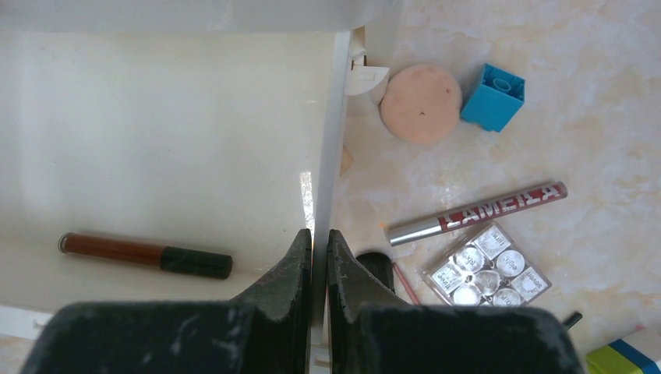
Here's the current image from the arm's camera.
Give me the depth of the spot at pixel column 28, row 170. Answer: 21.0 cm
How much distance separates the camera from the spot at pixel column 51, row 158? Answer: 20.7 cm
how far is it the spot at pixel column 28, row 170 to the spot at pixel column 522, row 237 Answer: 34.6 cm
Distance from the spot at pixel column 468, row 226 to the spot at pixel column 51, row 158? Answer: 28.9 cm
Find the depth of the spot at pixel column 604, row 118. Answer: 24.5 cm
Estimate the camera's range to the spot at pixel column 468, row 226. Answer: 26.0 cm
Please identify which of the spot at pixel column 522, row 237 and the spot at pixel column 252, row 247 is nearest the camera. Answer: The spot at pixel column 252, row 247
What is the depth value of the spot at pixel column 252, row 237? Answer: 19.9 cm
